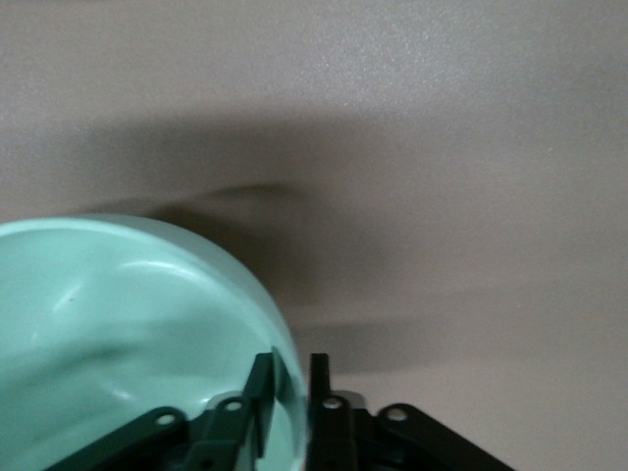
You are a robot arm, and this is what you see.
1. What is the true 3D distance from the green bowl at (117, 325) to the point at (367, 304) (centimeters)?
10.7
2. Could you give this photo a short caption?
Gripper at the rim of a mint-green bowl
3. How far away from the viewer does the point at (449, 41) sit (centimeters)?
13.1
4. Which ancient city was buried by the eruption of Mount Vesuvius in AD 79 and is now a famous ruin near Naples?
Pompeii
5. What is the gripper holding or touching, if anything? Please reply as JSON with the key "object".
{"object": "rim of a mint-green bowl"}
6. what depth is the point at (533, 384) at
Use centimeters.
17.6
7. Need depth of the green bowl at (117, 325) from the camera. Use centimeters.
15.9
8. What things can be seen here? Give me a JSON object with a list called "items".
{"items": ["mint-green bowl", "black gripper fingers", "pale grey surface"]}
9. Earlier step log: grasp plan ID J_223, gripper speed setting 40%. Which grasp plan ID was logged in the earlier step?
J_223
